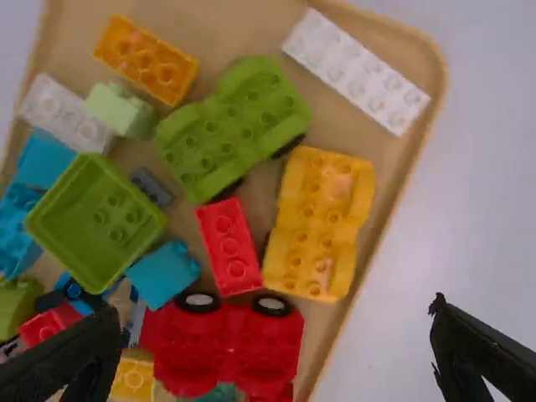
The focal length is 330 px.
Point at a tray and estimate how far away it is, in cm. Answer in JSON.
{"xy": [251, 26], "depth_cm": 21.9}
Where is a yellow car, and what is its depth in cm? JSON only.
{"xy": [317, 223], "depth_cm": 20.7}
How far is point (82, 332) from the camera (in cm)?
7.7
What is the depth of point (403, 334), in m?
0.237
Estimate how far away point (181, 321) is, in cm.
20.8
